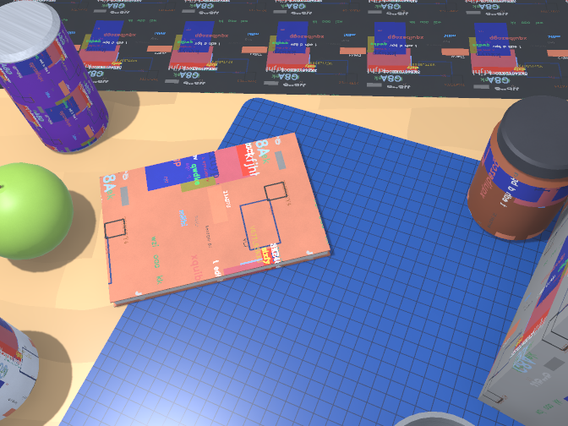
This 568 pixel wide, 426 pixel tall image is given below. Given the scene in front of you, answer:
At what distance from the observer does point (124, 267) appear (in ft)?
1.49

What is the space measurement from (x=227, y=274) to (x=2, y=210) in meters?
0.17

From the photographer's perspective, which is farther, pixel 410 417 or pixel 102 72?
pixel 102 72

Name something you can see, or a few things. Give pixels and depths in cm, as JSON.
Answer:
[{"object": "jar", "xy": [531, 166], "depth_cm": 37.2}, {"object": "can", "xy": [43, 74], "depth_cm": 44.1}, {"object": "book", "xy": [209, 219], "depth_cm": 46.9}]

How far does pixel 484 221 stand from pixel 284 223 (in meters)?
0.16

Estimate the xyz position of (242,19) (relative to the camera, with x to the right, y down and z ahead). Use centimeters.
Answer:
(-12.5, -57.6, 170.7)

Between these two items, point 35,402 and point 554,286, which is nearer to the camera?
point 554,286

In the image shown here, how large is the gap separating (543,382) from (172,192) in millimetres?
310

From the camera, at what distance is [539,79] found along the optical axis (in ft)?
4.99

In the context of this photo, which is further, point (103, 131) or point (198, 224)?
point (103, 131)

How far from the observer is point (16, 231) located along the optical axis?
422 millimetres

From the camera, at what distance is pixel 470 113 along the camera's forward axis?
51.8cm

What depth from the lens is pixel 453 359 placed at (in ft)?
1.35

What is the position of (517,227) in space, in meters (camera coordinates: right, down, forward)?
(0.174, 0.011, 0.431)

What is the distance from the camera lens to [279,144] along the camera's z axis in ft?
1.65

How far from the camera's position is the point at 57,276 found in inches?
18.28

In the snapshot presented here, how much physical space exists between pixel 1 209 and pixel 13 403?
138 mm

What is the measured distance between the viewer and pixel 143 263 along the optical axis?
0.45 metres
